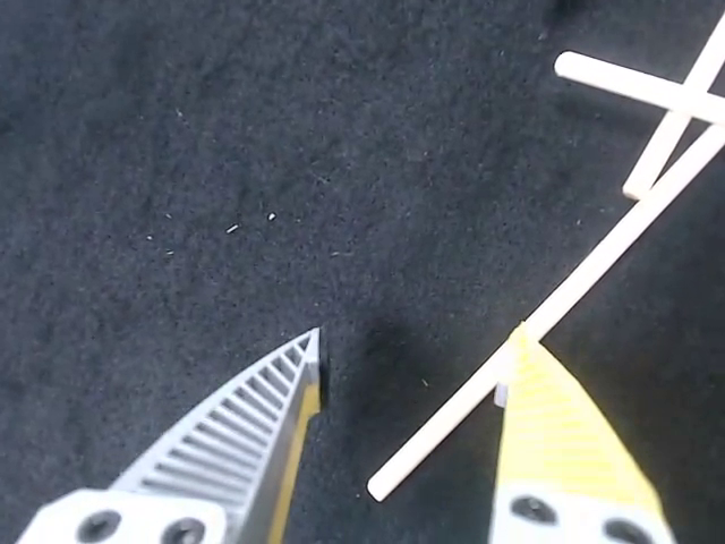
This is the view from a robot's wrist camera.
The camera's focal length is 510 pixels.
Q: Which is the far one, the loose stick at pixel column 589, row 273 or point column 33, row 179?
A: point column 33, row 179
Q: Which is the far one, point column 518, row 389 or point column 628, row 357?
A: point column 628, row 357
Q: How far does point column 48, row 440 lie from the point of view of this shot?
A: 14.9 centimetres
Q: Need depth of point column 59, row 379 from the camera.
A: 15.0 centimetres
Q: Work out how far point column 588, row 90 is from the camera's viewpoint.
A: 13.8 centimetres
